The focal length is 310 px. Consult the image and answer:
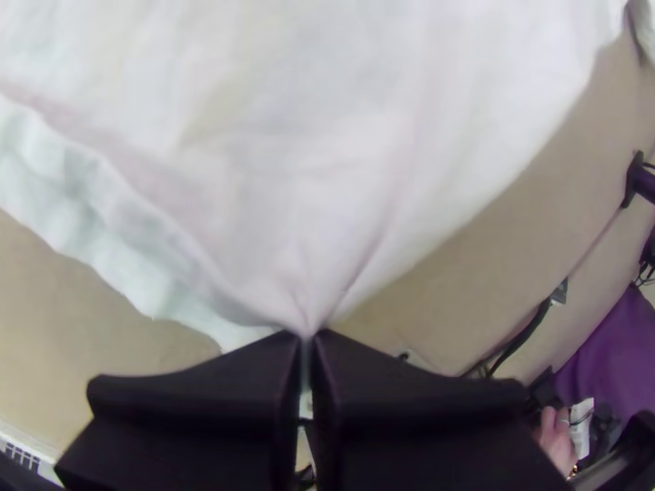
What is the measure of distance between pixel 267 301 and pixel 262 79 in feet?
0.26

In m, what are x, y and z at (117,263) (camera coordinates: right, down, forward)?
(-0.081, 0.007, 0.102)

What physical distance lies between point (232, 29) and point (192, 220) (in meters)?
0.07

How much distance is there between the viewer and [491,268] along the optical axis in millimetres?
177

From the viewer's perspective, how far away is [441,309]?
18.1 centimetres

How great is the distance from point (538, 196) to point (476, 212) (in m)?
0.06

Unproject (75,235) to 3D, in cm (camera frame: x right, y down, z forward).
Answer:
(-9.5, -0.4, 9.2)

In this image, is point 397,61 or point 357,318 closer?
point 397,61

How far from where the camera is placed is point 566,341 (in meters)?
0.35

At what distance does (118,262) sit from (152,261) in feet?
0.05

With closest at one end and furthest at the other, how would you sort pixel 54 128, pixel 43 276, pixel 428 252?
pixel 54 128 < pixel 43 276 < pixel 428 252

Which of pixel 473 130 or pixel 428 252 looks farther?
pixel 428 252

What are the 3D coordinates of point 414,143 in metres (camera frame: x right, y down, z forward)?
(0.035, -0.041, 0.119)

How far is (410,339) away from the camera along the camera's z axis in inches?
7.37

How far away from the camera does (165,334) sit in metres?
0.13

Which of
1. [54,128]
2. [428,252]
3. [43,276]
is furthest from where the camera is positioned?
[428,252]

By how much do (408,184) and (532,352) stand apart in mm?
313

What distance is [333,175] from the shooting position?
11.5 cm

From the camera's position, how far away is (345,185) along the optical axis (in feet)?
0.39

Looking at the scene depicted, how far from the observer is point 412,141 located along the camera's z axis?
0.12m

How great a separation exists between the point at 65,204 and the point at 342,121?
0.352ft

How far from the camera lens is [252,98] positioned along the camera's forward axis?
0.09 meters

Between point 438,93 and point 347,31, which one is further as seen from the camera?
point 438,93
